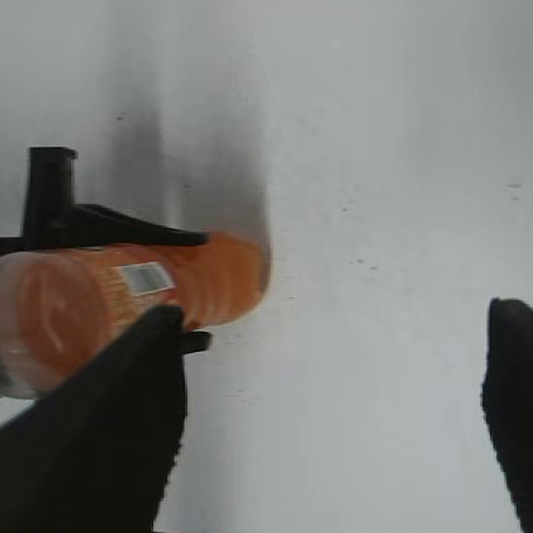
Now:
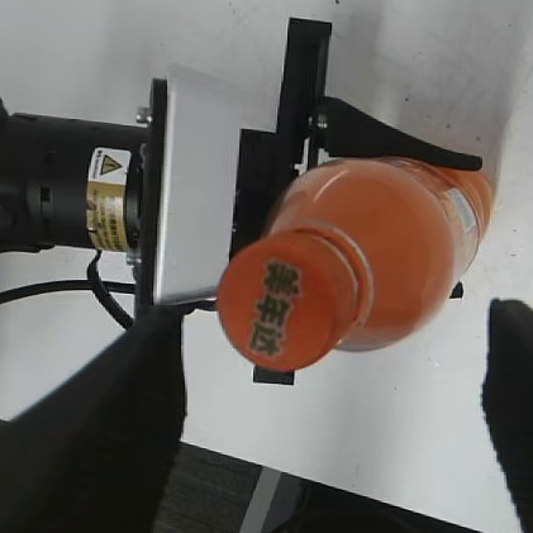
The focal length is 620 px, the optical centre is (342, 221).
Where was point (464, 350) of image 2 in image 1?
[268, 387]
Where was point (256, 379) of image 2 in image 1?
hidden
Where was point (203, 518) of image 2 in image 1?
out of view
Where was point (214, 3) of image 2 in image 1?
[27, 134]
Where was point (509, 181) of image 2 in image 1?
[276, 239]
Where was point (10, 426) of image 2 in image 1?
on the gripper
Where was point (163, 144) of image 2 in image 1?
out of view
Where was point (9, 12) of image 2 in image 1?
out of view
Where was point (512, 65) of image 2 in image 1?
[259, 147]
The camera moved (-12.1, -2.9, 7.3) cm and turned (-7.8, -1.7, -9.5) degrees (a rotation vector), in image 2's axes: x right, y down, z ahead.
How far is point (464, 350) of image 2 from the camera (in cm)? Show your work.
Match in image 1: (268, 387)
Lens distortion: small
With the camera's turn undone = (268, 387) rotated by (7.8, 1.7, 9.5) degrees = (269, 287)
Shift in x = 269 - 464 = -195 px
Pixels from centre = 269 - 342 = -73 px
Depth = (focal length · move right - pixels from centre · move ahead) / shift = (620 · (-12.1) - (-73) · 7.3) / (-195) = (-7502 - (-532.9)) / (-195) = -6969.1 / (-195) = 35.7 cm
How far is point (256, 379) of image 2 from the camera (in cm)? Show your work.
Match in image 1: hidden, so can't triangulate
Depth ≈ 28.8 cm
